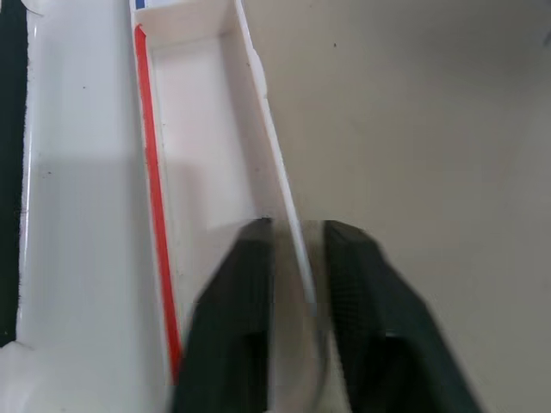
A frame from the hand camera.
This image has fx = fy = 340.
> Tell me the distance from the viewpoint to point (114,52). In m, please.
0.12 meters
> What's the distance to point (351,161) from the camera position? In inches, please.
4 inches
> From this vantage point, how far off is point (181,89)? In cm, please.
12 centimeters
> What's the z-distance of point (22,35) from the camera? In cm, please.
13 centimeters
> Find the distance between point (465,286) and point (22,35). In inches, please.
7 inches
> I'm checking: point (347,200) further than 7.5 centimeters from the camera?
Yes
